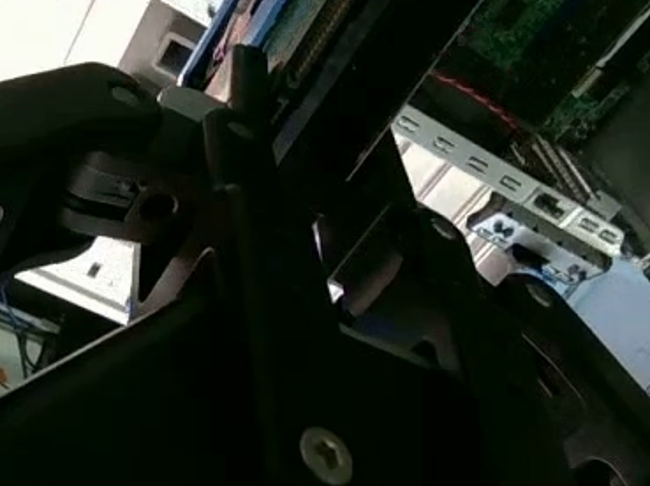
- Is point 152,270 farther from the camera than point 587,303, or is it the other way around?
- point 587,303
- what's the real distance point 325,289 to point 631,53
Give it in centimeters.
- 47.4 cm
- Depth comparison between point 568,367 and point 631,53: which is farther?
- point 631,53
